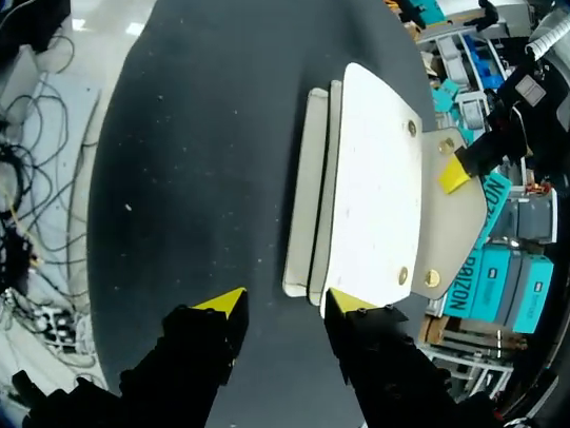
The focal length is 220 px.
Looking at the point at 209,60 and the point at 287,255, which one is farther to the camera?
the point at 287,255

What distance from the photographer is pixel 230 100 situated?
0.148 meters

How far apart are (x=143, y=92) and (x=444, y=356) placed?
3.094 meters

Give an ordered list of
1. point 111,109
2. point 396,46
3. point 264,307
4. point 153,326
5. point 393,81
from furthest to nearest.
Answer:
1. point 396,46
2. point 393,81
3. point 264,307
4. point 153,326
5. point 111,109

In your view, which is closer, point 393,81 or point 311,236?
point 311,236

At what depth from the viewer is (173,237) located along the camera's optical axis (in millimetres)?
130

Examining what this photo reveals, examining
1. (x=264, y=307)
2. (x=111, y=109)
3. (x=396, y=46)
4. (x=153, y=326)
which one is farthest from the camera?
(x=396, y=46)

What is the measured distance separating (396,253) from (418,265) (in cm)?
4.9

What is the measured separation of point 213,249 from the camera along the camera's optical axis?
14.7cm

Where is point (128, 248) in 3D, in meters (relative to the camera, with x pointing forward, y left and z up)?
(0.112, 0.096, -0.022)

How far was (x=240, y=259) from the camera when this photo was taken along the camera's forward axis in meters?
0.161

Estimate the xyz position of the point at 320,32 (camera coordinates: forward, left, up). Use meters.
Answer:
(0.206, -0.044, 0.224)

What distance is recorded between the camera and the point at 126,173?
4.32 inches

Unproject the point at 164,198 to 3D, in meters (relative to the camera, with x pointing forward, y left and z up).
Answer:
(0.126, 0.075, 0.009)

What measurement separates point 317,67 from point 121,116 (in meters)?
0.196

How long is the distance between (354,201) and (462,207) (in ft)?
0.427

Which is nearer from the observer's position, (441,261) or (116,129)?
(116,129)

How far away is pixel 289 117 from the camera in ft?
0.599

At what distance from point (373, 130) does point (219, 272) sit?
0.526 ft

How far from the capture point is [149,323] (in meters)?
0.118

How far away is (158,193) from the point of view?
123mm

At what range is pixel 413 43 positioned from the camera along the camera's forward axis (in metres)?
0.479

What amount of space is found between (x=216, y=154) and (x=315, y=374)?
268mm
